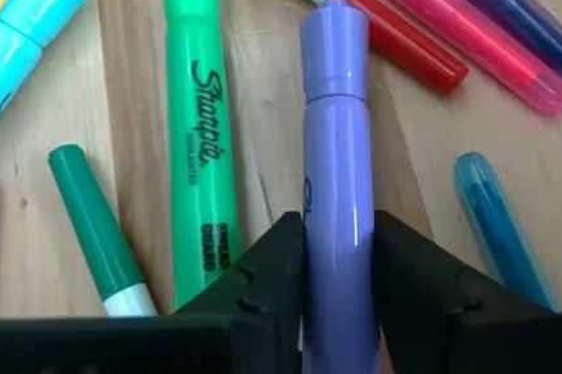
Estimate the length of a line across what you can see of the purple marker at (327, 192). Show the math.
Real size ≈ 1.5 cm
Edge pixels: (303, 193), (372, 192)
Size in pixels = sqrt((372 - 303)^2 + (193 - 192)^2) = 69 px
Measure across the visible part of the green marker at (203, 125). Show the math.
Real size ≈ 1.6 cm
Edge pixels: (170, 127), (229, 124)
Size in pixels = sqrt((229 - 170)^2 + (127 - 124)^2) = 59 px
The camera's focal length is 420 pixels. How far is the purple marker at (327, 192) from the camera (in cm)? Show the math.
Distance from the camera = focal length * real size / size in pixels = 420 * 1.5 / 69 = 9.1 cm
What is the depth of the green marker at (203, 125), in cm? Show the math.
Distance from the camera = focal length * real size / size in pixels = 420 * 1.6 / 59 = 11.4 cm
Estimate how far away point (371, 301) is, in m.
0.09
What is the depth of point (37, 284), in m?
0.12
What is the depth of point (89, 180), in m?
0.12
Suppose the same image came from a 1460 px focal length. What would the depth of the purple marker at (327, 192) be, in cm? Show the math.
Distance from the camera = focal length * real size / size in pixels = 1460 * 1.5 / 69 = 31.7 cm
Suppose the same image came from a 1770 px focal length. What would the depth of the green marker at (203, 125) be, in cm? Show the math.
Distance from the camera = focal length * real size / size in pixels = 1770 * 1.6 / 59 = 48.0 cm
